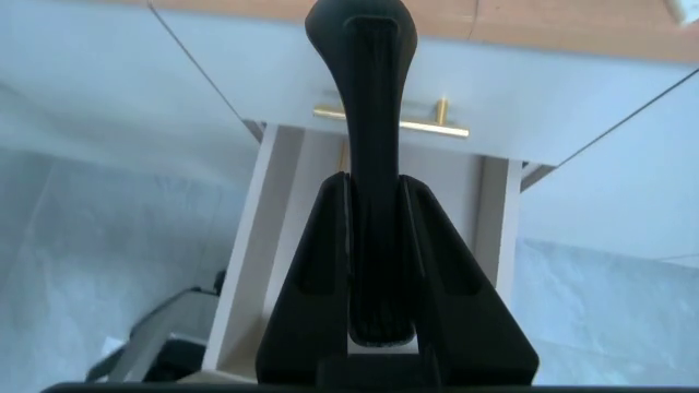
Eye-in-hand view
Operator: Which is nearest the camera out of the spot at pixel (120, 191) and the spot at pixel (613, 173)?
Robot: The spot at pixel (613, 173).
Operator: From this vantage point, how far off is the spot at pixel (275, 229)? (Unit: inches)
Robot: About 22.4 inches.
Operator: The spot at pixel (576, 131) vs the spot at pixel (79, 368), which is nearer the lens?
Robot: The spot at pixel (576, 131).
